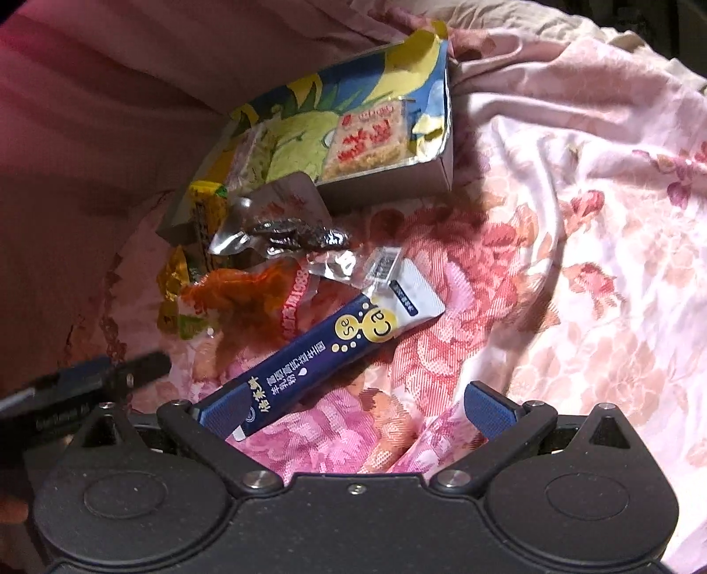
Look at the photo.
> what's the real distance the orange packet @ [238, 296] to the dark blue stick sachet @ [327, 352]
3.2 in.
> Is pixel [463, 228] nearer to the point the photo was taken from than pixel [187, 115]? (Y/N)
Y.
> Please report the distance between the lens and the dark blue stick sachet @ [327, 352].
8.5 in.
> How far away does the orange packet @ [238, 296] sit from the point where this was shot?
9.3 in.
> Could you estimate how far pixel [290, 231] is from the camera?
9.2 in.
> Where along the depth axis is pixel [508, 408], counting from the camera?
3.8 in.
